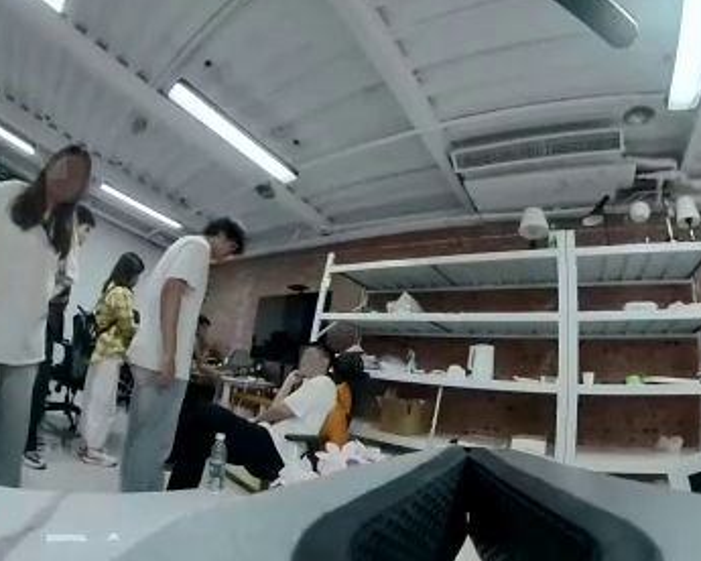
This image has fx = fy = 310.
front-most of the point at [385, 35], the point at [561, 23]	The point at [561, 23].
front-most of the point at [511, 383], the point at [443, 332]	The point at [511, 383].
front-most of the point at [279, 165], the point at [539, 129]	The point at [539, 129].
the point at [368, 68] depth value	2.11 m.
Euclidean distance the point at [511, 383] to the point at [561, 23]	2.31 m.
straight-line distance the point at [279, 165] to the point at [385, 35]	1.48 m.
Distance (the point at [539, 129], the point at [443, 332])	1.96 m.
